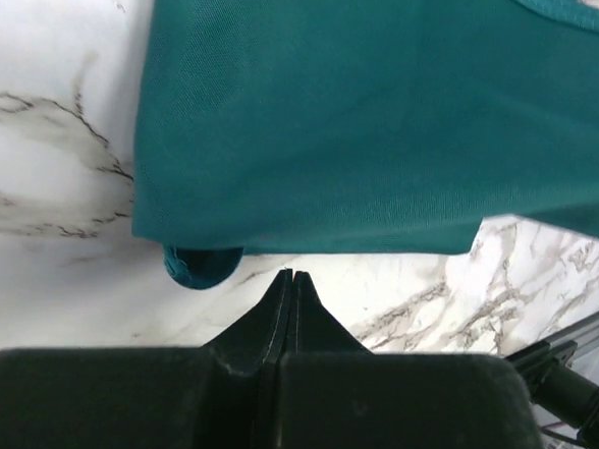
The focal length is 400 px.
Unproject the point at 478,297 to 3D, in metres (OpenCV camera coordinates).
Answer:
(0.151, 0.062, 0.330)

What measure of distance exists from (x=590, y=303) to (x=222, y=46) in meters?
0.64

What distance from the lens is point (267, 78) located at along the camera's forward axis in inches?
5.46

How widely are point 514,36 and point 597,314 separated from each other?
607 millimetres

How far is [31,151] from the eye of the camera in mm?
118

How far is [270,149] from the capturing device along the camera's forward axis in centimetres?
14.4

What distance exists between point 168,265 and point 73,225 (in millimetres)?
33

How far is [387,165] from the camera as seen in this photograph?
152 mm

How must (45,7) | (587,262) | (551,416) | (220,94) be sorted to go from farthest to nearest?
(551,416), (587,262), (220,94), (45,7)

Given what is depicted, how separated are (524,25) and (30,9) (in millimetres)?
186

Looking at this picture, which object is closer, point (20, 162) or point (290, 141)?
point (20, 162)

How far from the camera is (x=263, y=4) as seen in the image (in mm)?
131

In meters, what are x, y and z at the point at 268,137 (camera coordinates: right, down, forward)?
(-0.011, -0.031, 0.143)

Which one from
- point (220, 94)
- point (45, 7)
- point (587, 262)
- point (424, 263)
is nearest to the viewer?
point (45, 7)

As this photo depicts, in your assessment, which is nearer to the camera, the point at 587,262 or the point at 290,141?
the point at 290,141

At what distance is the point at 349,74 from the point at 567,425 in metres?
0.55

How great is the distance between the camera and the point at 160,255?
15.4cm

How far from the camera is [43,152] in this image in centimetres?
12.0

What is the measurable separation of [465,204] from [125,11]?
13.2 centimetres

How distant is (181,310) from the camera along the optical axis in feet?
0.55

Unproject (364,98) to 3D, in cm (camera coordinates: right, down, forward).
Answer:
(2.5, -5.0, 15.6)

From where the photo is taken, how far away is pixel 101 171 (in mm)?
131

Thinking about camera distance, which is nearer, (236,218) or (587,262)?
(236,218)
